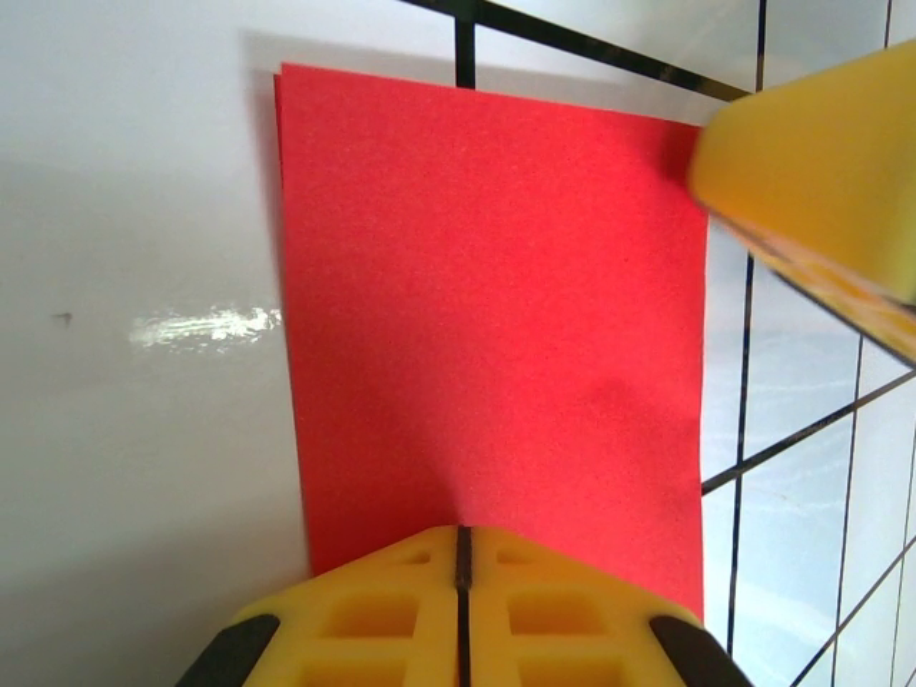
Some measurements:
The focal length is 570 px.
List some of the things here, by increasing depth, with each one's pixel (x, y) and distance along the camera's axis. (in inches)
- yellow plastic object: [816, 173], 3.1 in
- red paper: [494, 304], 3.7 in

